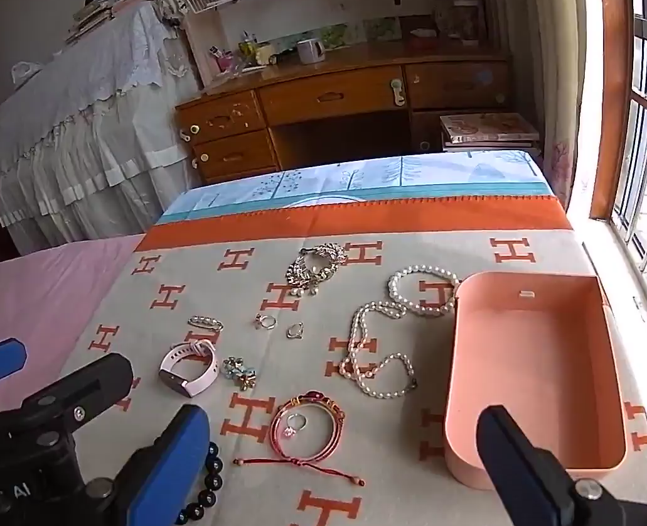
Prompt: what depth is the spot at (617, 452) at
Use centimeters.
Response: 17.3 centimeters from the camera.

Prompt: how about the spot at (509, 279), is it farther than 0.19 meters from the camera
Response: yes

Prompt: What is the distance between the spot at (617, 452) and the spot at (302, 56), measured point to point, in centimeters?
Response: approx 139.8 centimeters

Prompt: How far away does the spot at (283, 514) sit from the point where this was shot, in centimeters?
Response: Estimated at 23.9 centimeters.

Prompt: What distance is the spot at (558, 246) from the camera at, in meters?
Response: Its depth is about 0.381 meters.

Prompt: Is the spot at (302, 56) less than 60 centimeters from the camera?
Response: no

